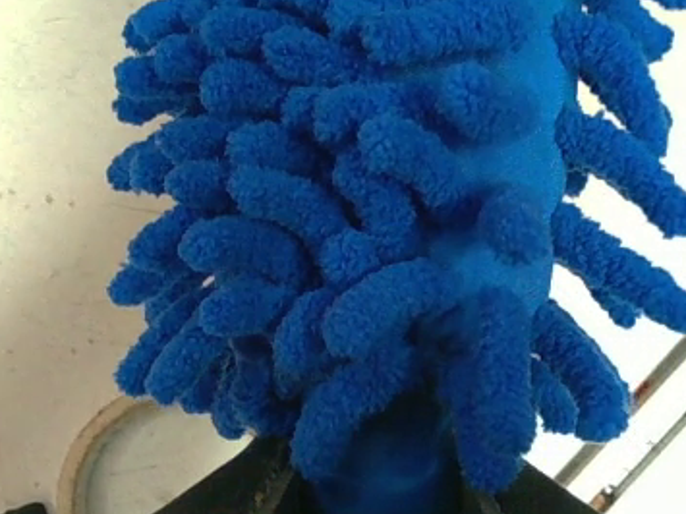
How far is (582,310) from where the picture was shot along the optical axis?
11.37 inches

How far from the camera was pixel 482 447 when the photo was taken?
94 mm

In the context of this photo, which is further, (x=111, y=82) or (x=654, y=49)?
(x=111, y=82)

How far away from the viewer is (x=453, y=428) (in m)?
0.105

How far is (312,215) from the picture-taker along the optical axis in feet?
0.343

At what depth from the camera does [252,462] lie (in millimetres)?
107

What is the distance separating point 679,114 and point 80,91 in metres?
0.241

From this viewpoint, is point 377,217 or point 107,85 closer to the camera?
point 377,217

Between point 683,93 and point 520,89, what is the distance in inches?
9.20

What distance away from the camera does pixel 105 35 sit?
1.062ft

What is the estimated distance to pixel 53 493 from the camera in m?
0.297

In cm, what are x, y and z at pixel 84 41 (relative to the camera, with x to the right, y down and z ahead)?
(-10.6, -8.8, 32.4)

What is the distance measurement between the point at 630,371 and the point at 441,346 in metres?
0.210

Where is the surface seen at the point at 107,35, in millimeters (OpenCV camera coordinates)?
(-96, -90, 324)

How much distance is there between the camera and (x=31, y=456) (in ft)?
0.984

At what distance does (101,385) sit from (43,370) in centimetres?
2.4

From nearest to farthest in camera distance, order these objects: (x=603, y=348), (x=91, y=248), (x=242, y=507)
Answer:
(x=242, y=507), (x=603, y=348), (x=91, y=248)

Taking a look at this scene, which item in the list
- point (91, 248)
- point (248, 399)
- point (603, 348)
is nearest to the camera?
point (248, 399)

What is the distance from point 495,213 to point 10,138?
27.6 cm

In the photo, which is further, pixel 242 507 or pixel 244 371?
pixel 244 371

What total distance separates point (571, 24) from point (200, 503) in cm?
7.9

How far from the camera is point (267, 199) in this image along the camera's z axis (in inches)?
4.13

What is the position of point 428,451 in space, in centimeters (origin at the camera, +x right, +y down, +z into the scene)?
(1.2, 2.7, 10.4)
